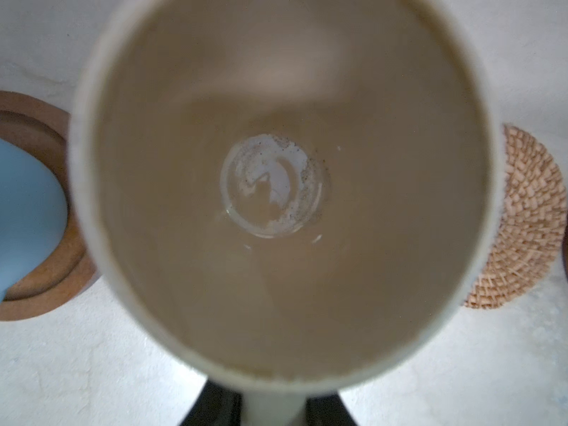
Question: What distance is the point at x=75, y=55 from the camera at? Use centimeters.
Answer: 12.1cm

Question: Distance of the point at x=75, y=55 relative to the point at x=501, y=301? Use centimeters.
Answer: 28.7cm

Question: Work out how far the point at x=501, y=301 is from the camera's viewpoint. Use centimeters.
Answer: 16.1cm

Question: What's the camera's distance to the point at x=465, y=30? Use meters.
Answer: 0.150m

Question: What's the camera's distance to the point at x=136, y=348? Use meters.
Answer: 0.137m

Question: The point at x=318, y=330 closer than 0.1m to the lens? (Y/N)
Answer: Y

